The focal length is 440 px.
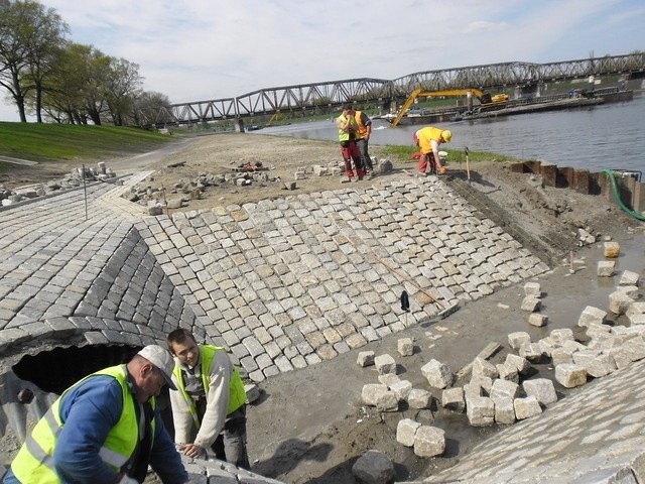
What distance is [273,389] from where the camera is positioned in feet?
23.3

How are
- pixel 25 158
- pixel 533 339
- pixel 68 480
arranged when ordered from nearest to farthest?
pixel 68 480 < pixel 533 339 < pixel 25 158

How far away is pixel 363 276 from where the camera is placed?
31.3 ft

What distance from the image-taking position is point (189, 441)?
4.47 m

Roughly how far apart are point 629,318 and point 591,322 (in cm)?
69

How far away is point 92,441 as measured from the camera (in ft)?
8.48

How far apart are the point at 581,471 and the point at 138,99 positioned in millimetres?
81731

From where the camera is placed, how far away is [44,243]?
26.1 feet

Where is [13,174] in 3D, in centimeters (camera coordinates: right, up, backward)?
(-1251, 271, -1800)

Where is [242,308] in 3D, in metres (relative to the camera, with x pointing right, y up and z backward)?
(-1.51, -1.24, -8.37)

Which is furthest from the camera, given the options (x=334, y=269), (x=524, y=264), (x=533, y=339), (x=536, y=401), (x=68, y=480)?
(x=524, y=264)

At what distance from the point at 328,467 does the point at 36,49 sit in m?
47.9

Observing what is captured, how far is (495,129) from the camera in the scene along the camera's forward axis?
49.8 meters

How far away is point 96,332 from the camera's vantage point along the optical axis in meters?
5.65

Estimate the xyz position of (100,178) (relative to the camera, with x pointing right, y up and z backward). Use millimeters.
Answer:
(-8428, 2389, -16859)

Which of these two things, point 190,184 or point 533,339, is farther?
point 190,184

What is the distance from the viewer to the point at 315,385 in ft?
23.5

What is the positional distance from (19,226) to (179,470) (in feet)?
26.4

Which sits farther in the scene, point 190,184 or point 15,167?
point 15,167

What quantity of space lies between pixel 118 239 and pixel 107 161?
22.1 m

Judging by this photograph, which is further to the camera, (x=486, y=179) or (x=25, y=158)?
(x=25, y=158)

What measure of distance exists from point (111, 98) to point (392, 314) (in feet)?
217

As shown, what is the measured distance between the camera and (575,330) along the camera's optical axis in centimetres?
817
